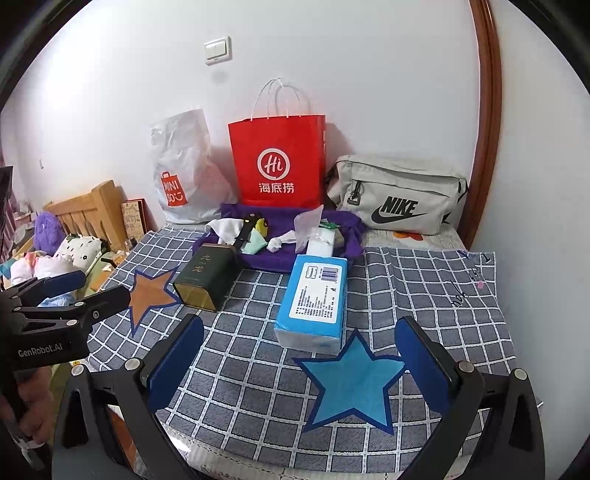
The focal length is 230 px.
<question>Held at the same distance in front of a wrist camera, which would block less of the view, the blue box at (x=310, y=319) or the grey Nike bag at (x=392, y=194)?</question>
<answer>the blue box</answer>
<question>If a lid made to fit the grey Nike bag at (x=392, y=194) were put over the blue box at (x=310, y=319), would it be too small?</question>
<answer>no</answer>
